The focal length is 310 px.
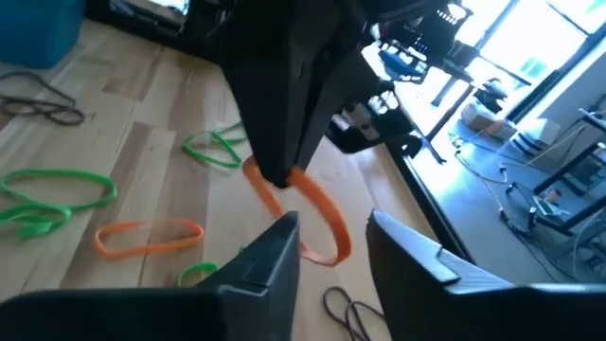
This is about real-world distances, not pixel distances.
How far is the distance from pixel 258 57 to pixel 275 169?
0.051 meters

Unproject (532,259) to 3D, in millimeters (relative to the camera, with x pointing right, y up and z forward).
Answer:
(1752, -695, 2389)

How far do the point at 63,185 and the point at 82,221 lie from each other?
1.56 inches

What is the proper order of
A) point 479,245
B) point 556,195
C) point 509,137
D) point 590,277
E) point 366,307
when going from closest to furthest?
point 366,307, point 479,245, point 590,277, point 556,195, point 509,137

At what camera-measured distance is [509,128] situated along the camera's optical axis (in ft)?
14.208

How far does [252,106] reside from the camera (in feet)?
0.413

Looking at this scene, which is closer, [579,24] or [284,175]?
[284,175]

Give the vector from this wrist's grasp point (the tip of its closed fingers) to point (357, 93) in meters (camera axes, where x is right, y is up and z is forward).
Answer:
(0.015, 0.060, 0.056)

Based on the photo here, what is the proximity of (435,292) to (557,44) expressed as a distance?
5271mm

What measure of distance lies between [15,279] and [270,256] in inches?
8.50

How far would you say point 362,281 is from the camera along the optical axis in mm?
314

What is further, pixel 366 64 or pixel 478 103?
pixel 478 103

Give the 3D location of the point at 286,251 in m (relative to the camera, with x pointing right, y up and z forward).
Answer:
(-0.005, -0.019, 0.073)

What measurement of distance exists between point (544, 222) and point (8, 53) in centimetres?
341.7

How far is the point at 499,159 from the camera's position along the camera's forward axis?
12.493 ft

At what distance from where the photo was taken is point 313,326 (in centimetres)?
25.5

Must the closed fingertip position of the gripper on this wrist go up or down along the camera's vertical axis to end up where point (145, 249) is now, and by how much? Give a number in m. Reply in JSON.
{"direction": "down", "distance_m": 0.043}

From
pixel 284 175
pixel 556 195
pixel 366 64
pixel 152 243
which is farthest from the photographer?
pixel 556 195

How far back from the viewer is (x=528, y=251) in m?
2.453

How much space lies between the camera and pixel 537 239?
263.5cm

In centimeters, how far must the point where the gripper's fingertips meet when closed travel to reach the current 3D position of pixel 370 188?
35.5

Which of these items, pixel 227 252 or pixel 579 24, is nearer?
pixel 227 252

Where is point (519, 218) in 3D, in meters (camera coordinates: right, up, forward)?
(1.901, -0.432, 2.760)

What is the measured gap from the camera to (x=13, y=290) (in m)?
0.185

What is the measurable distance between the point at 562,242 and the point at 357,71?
339.3 cm

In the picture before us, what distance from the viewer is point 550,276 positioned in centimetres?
230.4

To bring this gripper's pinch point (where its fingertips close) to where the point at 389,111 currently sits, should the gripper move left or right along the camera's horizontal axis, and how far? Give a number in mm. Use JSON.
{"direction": "right", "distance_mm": 42}
